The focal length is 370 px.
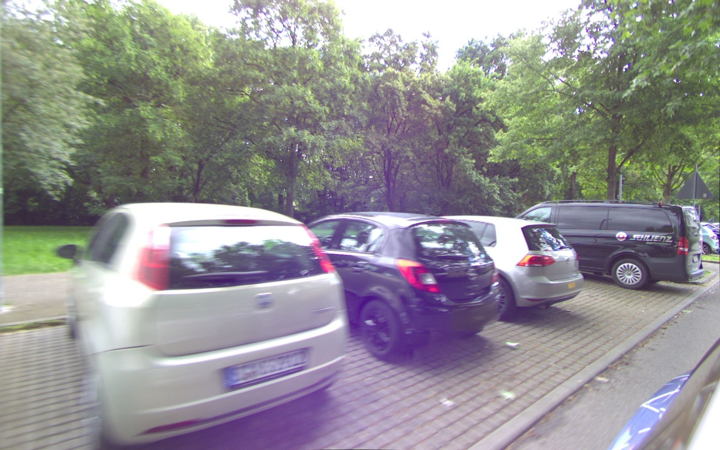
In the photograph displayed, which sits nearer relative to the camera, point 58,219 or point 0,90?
point 0,90

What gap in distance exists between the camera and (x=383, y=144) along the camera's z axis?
2033 centimetres

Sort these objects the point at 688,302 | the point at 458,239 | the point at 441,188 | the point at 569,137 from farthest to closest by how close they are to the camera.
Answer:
the point at 441,188 → the point at 569,137 → the point at 688,302 → the point at 458,239

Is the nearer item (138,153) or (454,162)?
(138,153)

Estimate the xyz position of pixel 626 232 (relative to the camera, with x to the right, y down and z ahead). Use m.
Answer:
(6.07, 0.26, 8.31)

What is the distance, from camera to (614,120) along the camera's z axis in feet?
35.9

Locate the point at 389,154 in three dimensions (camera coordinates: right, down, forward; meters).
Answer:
(2.26, -4.24, 24.62)

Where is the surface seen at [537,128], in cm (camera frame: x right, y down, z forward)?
(574, -278, 1172)

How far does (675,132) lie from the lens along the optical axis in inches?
485

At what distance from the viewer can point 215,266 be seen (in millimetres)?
3435

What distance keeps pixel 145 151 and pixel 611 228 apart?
58.5ft

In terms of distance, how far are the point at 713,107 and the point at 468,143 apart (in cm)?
1303

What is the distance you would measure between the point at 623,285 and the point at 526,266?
4901 mm

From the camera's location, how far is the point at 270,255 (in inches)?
112

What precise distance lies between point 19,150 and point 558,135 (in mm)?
16591

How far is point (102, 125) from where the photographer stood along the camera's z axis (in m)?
17.2

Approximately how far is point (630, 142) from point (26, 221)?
4345cm

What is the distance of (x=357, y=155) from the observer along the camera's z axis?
25590 millimetres

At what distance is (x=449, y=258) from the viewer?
376 cm

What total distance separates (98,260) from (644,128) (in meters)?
14.8

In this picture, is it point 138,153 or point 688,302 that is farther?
point 138,153

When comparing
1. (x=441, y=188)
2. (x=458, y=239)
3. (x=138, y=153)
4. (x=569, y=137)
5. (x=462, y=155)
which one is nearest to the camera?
(x=458, y=239)

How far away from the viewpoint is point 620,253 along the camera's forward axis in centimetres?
841
